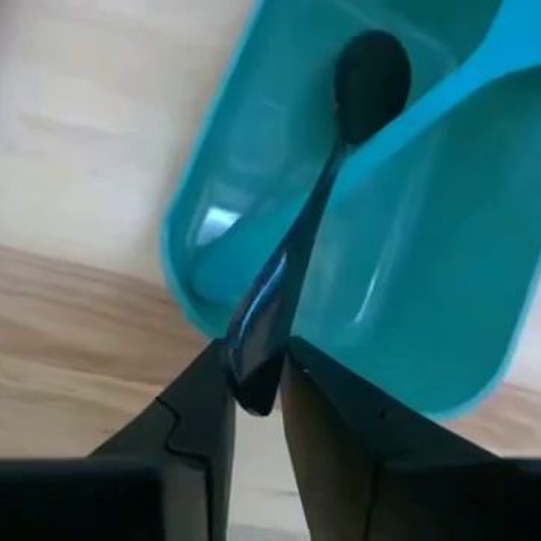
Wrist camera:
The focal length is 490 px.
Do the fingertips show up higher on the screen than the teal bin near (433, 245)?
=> No.
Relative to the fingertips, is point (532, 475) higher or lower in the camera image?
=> In the camera image, point (532, 475) appears lower than the fingertips.
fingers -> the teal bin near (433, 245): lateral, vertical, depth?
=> I'd say 6.8 centimetres right, 0.6 centimetres up and 7.2 centimetres forward.
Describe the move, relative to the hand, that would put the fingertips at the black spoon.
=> 4.7 centimetres right, 6.6 centimetres up and 9.8 centimetres forward, gripper frame.
